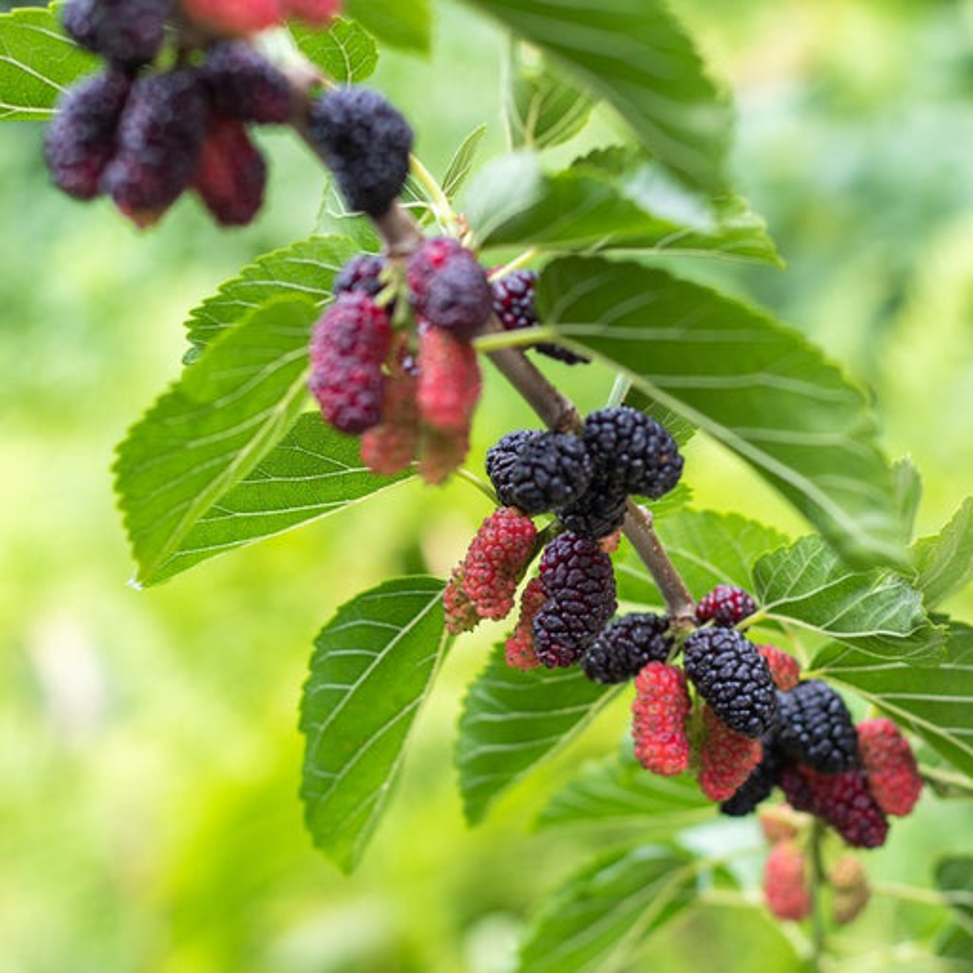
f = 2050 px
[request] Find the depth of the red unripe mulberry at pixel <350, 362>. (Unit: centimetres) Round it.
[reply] 33 centimetres
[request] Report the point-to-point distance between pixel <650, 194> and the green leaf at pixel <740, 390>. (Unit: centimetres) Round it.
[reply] 3 centimetres
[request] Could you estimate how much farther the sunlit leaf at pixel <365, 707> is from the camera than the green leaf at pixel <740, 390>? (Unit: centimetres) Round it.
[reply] 10 centimetres
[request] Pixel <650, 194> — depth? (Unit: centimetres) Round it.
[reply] 33 centimetres
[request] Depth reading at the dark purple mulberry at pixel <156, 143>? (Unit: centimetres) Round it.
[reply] 32 centimetres
